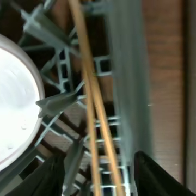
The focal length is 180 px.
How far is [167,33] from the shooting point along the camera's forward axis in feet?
0.602

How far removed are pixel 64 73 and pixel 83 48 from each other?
33 mm

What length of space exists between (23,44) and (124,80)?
11.1 centimetres

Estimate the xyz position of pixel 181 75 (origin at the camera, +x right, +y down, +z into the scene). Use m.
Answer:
(0.088, -0.023, 0.186)

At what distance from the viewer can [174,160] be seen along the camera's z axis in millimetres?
195

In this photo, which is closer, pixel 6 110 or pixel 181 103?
pixel 6 110

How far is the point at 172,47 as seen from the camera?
0.184m

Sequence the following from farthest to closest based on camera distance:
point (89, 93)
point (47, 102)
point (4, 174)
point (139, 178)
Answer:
point (89, 93) > point (4, 174) > point (47, 102) > point (139, 178)

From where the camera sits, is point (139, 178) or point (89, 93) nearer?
point (139, 178)

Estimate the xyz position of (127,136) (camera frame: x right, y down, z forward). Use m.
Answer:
(0.031, 0.040, 0.185)

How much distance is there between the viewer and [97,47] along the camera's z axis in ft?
0.603

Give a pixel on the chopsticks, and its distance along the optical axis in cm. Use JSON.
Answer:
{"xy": [101, 111], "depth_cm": 17.6}

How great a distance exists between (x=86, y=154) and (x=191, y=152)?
115 mm

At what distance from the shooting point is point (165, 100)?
7.50 inches

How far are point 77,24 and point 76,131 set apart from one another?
111 mm

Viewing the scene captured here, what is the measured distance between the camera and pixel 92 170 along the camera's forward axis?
0.187m

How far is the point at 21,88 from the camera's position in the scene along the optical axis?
4.94 inches

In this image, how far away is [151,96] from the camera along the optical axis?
0.193 meters
